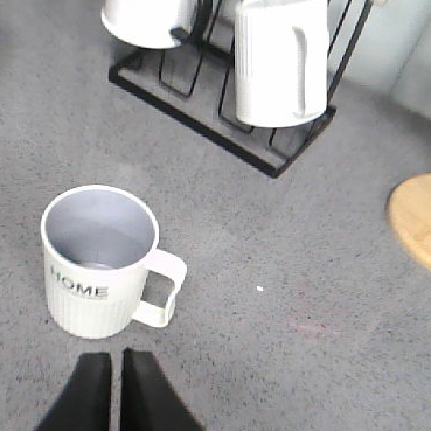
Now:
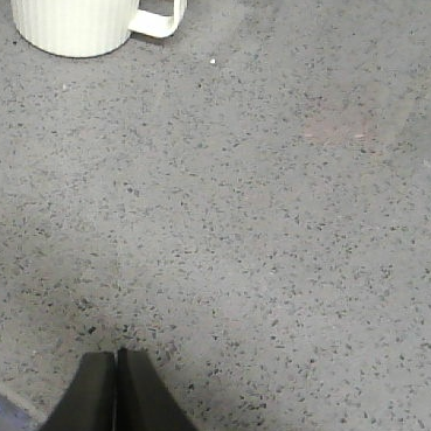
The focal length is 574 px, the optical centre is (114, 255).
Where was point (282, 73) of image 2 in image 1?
[247, 354]
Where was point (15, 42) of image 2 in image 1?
[47, 321]
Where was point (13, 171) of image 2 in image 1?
out of view
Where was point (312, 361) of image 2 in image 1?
out of view
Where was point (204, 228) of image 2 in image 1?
out of view
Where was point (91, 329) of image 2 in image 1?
out of view
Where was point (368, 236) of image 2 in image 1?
out of view
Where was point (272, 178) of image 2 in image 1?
out of view
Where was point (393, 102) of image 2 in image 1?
[332, 387]
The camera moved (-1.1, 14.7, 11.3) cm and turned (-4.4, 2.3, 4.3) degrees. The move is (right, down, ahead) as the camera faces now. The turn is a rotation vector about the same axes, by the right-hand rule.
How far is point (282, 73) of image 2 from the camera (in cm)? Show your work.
Match in image 1: (247, 354)
Lens distortion: small
With the camera's turn undone = (247, 354) rotated by (4.4, -2.3, -4.3) degrees = (227, 299)
Parallax in y = 299 - 73 = 226 px
Pixels from centre = 299 - 255 = 44 px
Depth = (focal length * move down - pixels from centre * move ahead) / parallax = (574 * 14.7 - 44 * 11.3) / 226 = (8437.8 - 497.2) / 226 = 7940.6 / 226 = 35.1 cm
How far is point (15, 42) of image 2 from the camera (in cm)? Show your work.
Match in image 1: (47, 321)
Lens distortion: small
With the camera's turn undone = (47, 321) rotated by (4.4, -2.3, -4.3) degrees = (28, 283)
Parallax in y = 283 - 42 = 241 px
Pixels from centre = 283 - 255 = 28 px
Depth = (focal length * move down - pixels from centre * move ahead) / parallax = (574 * 14.7 - 28 * 11.3) / 241 = (8437.8 - 316.4) / 241 = 8121.4 / 241 = 33.7 cm
